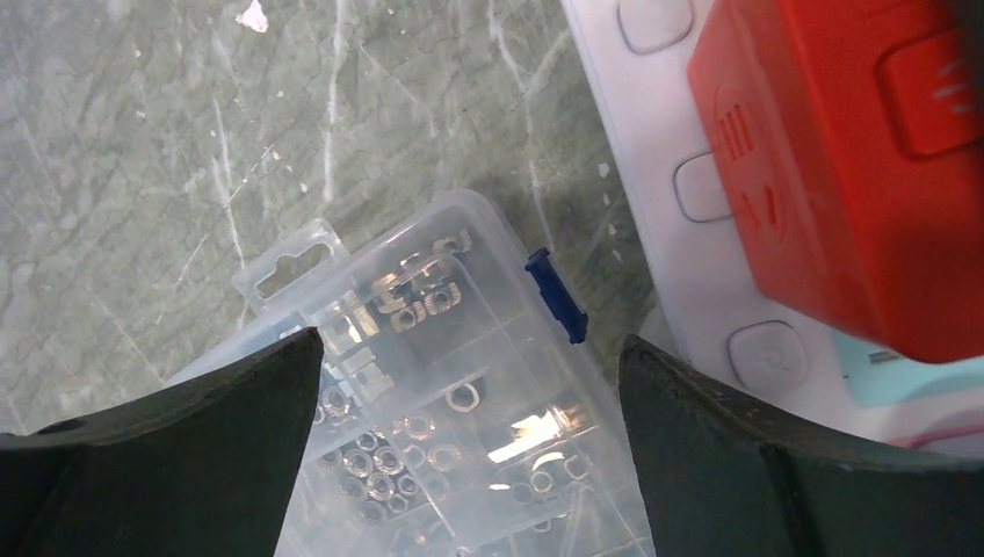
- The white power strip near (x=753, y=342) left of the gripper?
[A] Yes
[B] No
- [B] No
